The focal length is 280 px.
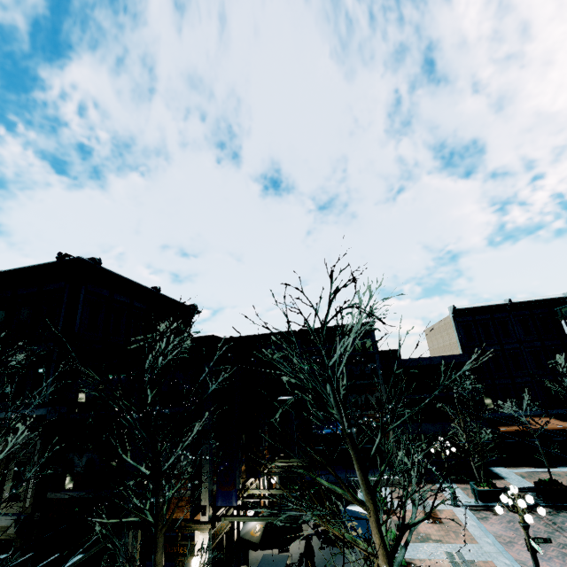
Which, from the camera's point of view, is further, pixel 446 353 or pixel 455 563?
pixel 446 353

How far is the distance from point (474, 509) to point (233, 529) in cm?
1451

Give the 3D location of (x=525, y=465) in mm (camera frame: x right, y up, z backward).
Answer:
(19578, -14710, -22906)

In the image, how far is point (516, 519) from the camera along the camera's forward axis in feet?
50.2

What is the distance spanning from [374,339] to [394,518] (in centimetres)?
1306

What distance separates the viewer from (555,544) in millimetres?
12961

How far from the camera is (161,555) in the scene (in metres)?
7.20

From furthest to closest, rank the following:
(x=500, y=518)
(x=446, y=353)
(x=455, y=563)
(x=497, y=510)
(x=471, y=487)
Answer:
1. (x=446, y=353)
2. (x=471, y=487)
3. (x=500, y=518)
4. (x=455, y=563)
5. (x=497, y=510)

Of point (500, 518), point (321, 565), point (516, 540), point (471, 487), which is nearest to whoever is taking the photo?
point (321, 565)

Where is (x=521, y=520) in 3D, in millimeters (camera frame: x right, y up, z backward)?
(8142, -8111, -9703)

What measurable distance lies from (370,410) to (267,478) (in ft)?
39.6

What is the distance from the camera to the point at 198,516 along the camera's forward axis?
9930mm

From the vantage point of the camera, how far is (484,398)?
1024 inches

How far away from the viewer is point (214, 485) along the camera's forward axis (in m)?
10.6

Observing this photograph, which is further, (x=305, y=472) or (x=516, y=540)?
(x=516, y=540)

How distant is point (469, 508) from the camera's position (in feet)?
55.2

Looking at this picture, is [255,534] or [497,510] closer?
[497,510]

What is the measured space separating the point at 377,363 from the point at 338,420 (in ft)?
68.6

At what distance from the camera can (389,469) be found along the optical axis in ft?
74.5

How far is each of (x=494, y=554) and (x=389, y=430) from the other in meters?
13.4

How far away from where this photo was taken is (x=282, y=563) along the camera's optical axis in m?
11.5

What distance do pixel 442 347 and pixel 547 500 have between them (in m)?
19.9

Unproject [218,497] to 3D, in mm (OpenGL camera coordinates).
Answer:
(-2293, -7535, -9984)
